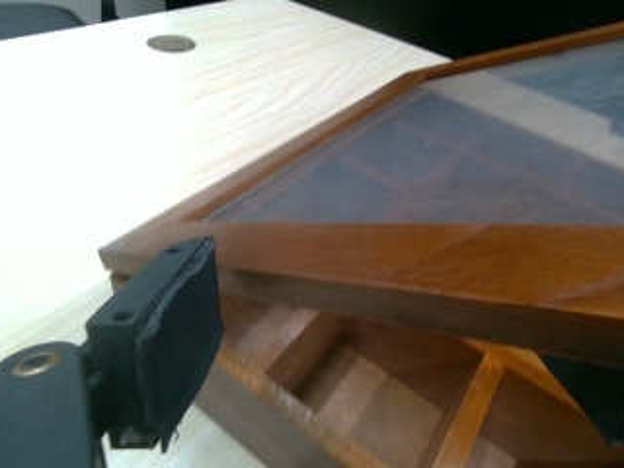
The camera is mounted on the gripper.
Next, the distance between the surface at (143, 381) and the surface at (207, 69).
40.5 cm

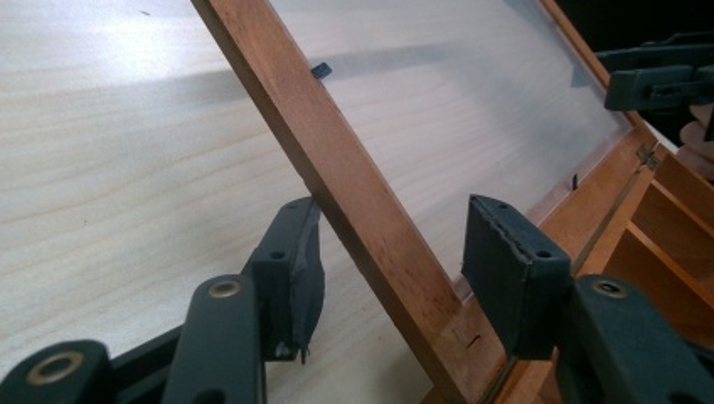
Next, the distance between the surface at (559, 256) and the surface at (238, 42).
8.6 cm

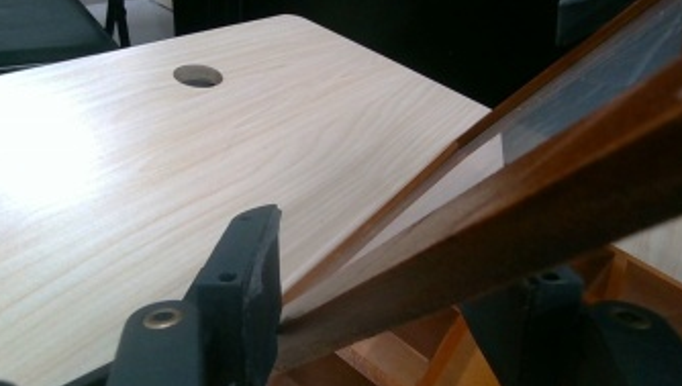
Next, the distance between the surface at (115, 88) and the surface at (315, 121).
18.9 cm

